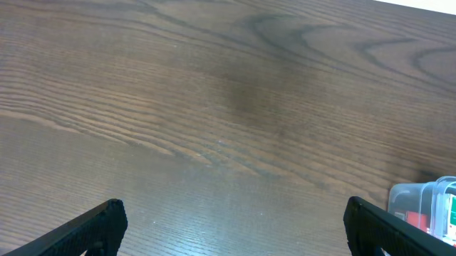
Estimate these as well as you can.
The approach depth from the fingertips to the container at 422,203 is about 15 centimetres.
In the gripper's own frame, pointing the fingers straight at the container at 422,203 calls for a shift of 25 centimetres to the right and 15 centimetres down.
